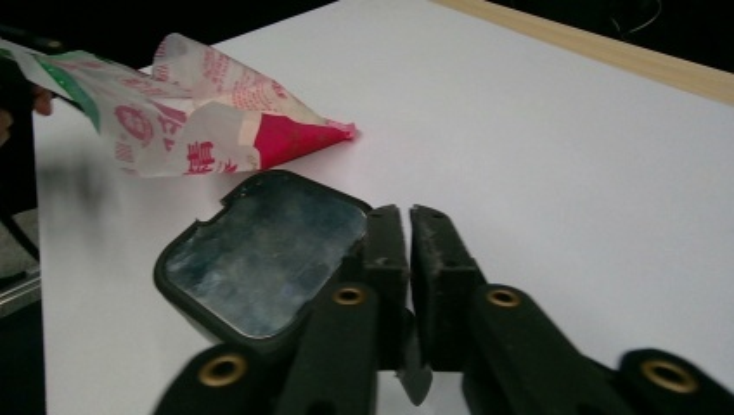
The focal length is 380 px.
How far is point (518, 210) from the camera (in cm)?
25.6
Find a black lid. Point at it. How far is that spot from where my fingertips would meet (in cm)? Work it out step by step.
Where the fingertips would meet: at (396, 229), depth ≈ 11.2 cm
Black lid: at (260, 260), depth ≈ 13.9 cm
Forward = object depth - fingertip depth = 13.9 - 11.2 = 2.7 cm
Right of the fingertips ≈ -4.8 cm
Down from the fingertips ≈ 1.3 cm
Straight-line distance = √(forward² + right² + down²) = √(2.7² + (-4.8)² + 1.3²) = 5.7 cm
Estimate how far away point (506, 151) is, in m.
0.297
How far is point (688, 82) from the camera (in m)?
0.365
